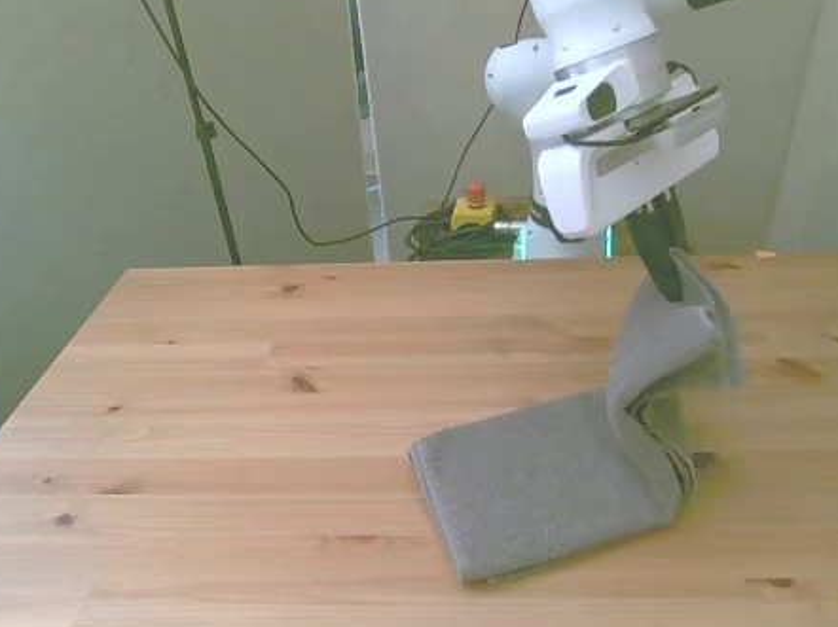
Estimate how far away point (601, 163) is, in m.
0.583
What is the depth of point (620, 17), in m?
0.562
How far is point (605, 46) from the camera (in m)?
0.565
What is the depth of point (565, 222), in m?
0.586
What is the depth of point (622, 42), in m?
0.564
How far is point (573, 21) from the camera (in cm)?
56.6
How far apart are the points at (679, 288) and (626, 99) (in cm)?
17.7
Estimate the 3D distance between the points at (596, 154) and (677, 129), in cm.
11.0
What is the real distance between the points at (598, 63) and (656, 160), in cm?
10.0
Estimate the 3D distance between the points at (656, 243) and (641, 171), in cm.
6.6
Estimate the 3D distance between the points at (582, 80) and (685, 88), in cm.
11.8
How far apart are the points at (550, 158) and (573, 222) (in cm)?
5.3
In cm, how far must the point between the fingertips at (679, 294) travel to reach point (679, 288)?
1.9
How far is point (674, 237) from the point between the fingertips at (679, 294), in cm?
5.5
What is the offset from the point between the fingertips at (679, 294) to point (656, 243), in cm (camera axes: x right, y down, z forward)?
-3.0, -4.3, -3.4
